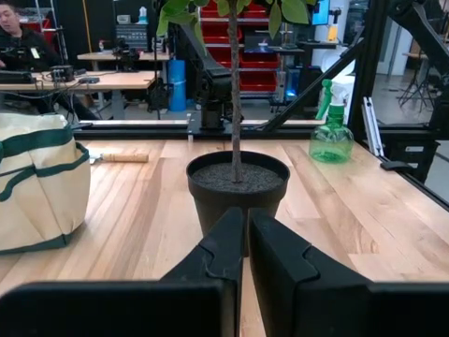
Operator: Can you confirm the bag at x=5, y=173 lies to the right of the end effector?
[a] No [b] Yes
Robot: [a] No
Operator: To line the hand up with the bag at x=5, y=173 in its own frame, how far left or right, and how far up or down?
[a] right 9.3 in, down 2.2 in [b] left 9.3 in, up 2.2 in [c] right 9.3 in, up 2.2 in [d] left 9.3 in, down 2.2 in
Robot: [d] left 9.3 in, down 2.2 in
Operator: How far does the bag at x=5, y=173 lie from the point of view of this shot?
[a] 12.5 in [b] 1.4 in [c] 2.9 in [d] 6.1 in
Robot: [a] 12.5 in
